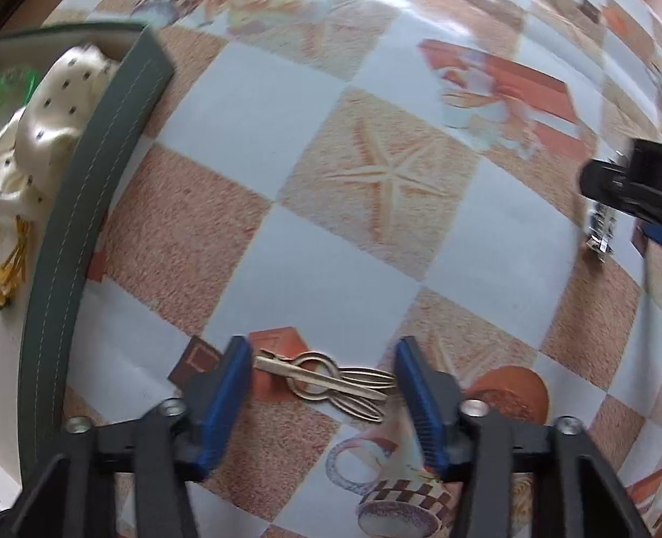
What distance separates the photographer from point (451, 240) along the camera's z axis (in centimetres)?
12.7

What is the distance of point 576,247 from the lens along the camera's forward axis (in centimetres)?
12.7

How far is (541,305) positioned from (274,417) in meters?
0.123

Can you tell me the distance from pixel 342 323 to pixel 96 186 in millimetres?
121

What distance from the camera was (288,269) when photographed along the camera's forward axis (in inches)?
4.92

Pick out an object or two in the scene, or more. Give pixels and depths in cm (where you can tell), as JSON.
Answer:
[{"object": "pale gold hair clip", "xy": [328, 379], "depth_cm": 12.3}, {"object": "grey-rimmed tray", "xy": [72, 235]}, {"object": "spotted cream scrunchie", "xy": [45, 132]}]

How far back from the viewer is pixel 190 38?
0.426 feet

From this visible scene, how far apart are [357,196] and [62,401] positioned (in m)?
0.176

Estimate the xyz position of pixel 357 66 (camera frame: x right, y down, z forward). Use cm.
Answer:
(1.2, -9.1, 13.0)

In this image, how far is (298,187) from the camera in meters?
0.126

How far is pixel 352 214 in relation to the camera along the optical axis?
126 mm

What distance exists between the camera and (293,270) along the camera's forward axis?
125 millimetres

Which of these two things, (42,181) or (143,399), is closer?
(42,181)

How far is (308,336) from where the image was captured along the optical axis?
124 millimetres

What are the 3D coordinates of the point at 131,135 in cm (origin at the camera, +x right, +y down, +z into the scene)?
(-9.1, -6.0, 12.3)

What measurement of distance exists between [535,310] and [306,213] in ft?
0.351

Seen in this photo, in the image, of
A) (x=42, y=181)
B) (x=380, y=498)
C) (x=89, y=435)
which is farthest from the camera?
(x=380, y=498)
